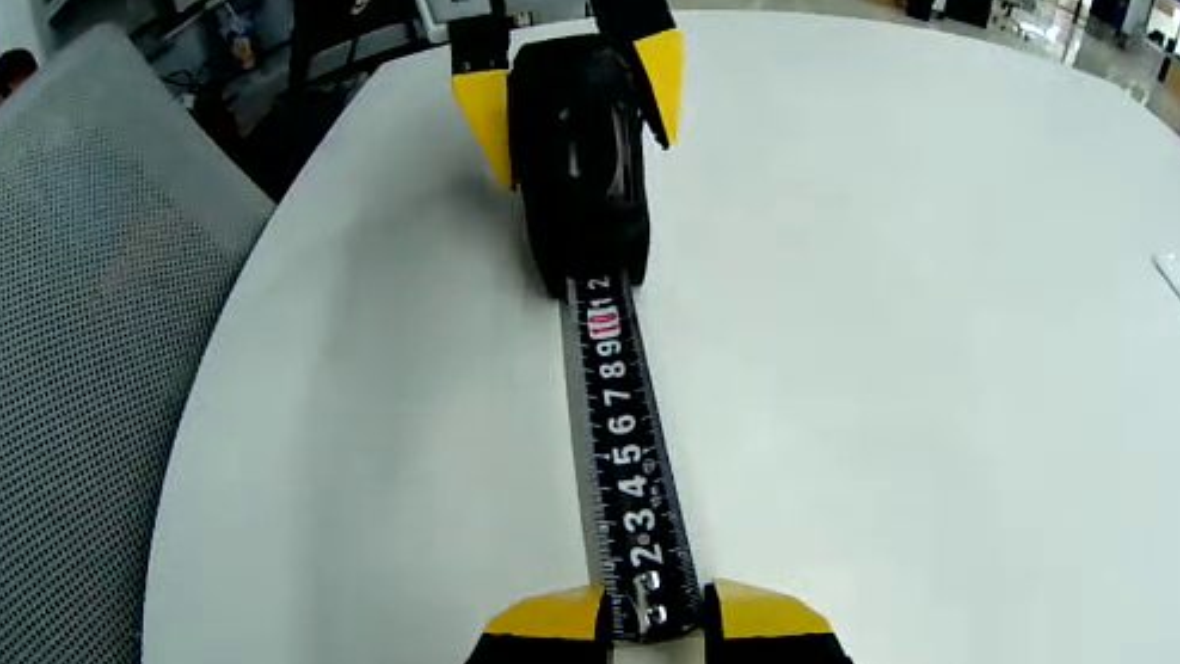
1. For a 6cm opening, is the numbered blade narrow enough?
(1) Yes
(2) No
1
